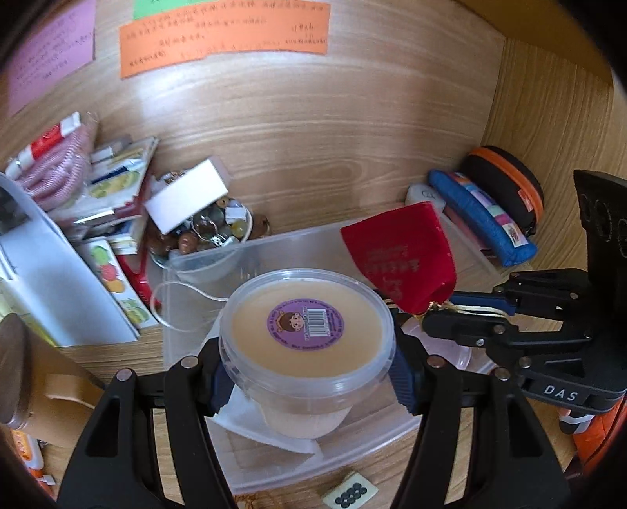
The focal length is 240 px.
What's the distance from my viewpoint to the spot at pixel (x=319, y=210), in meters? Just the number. 0.327
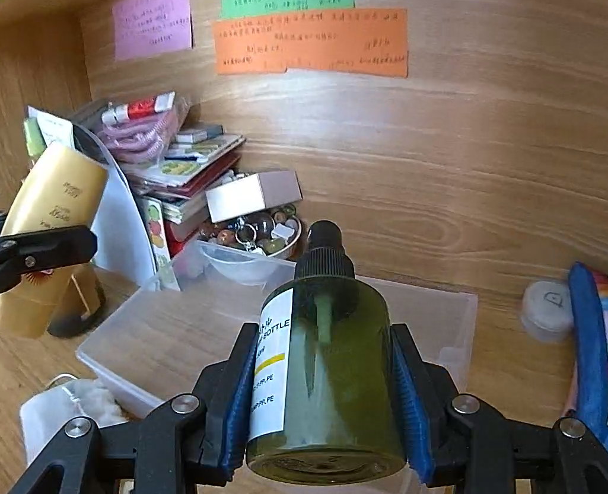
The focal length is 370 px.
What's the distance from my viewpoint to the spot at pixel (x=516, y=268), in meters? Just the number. 0.330
